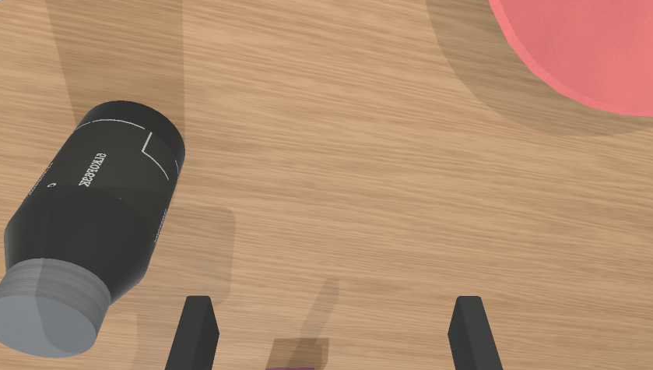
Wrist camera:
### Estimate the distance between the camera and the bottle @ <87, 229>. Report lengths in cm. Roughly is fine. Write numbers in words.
Fourteen centimetres

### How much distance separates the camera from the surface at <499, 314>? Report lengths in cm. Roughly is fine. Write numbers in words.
Twenty-nine centimetres

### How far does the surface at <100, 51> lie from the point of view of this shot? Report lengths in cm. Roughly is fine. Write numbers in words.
Eighteen centimetres

